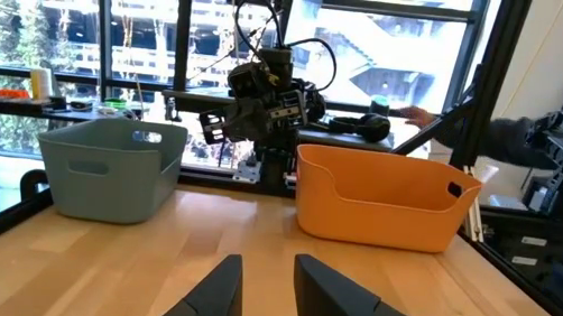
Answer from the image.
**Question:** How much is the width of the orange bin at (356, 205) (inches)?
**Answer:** 10.2 in.

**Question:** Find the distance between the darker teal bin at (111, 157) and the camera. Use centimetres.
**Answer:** 49.8 cm.

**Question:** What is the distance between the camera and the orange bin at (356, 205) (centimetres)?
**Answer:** 54.3 cm.

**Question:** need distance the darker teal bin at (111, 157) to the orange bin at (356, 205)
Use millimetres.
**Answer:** 360 mm.

